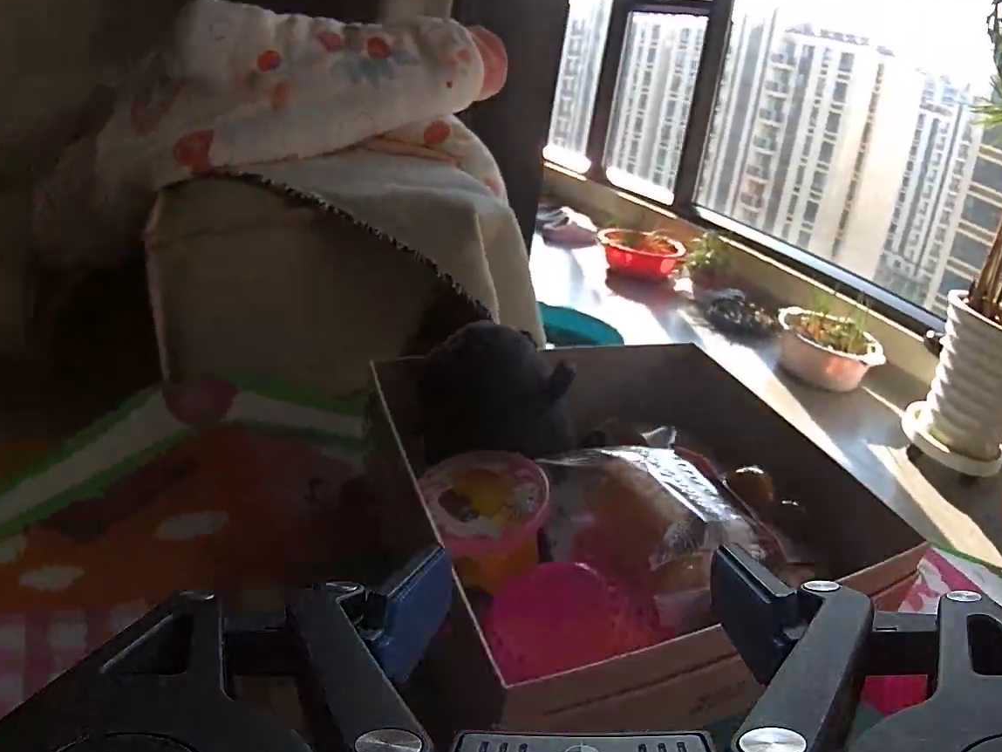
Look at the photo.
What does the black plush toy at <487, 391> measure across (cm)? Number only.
6.9
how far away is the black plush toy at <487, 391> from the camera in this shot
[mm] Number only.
276
